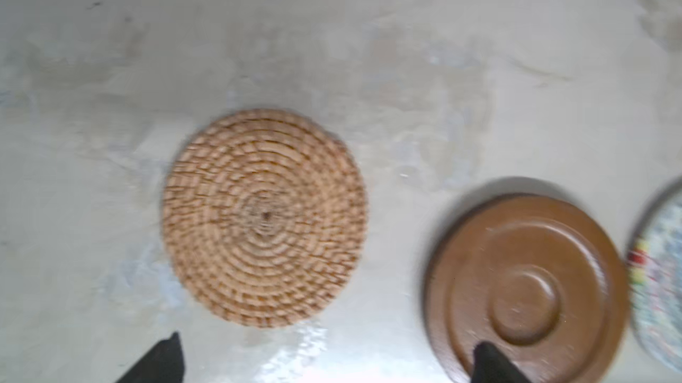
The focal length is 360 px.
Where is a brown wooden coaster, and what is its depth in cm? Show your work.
Pixel: (527, 286)
Opposite edges: (426, 285), (627, 310)
Span in the image = √((627 − 426)² + (310 − 285)²) = 203 px
Physical span ≈ 10.9 cm
Distance = focal length × physical span / span in the image = 360 × 10.9 / 203 = 19.3 cm
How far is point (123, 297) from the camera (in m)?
0.19
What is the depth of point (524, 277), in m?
0.19
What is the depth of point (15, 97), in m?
0.18
